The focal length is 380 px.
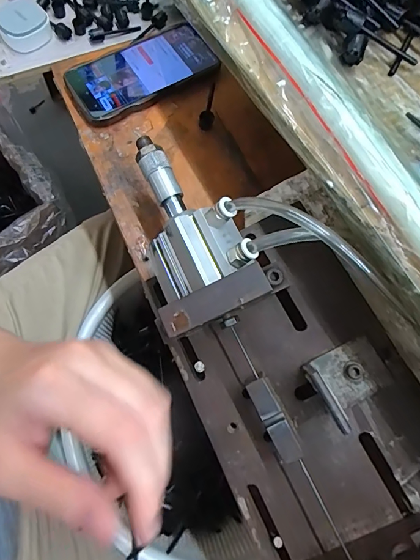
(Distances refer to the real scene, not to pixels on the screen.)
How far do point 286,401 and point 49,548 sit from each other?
28.2 cm

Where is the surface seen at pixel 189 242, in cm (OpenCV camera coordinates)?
(-1.5, -2.7, 25.4)

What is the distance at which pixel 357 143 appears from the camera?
0.722 feet

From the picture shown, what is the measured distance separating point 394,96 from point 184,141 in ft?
0.639

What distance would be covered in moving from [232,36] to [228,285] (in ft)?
0.582

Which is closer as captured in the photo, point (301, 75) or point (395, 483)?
point (301, 75)

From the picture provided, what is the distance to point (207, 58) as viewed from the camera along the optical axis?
390 mm

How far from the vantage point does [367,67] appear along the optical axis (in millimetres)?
254

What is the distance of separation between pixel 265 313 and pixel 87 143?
24.1 centimetres

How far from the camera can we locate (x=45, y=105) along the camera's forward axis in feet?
3.629

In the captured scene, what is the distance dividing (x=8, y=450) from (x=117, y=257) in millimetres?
358

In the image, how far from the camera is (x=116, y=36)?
0.393 meters

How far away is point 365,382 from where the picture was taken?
28.9 cm

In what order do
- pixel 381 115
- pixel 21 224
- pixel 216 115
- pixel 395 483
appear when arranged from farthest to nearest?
pixel 21 224 → pixel 216 115 → pixel 395 483 → pixel 381 115

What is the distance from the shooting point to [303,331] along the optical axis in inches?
11.88

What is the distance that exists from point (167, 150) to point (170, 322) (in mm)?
203

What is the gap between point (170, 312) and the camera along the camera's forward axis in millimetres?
243

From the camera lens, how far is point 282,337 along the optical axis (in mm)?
304

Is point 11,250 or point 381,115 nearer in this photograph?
point 381,115

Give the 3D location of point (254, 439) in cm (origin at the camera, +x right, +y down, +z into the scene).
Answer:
(2.8, 10.8, 30.0)

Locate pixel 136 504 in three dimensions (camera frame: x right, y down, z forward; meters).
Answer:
(-0.032, 0.088, 0.169)

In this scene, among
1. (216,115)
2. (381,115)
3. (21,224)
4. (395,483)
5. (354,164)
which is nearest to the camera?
(354,164)
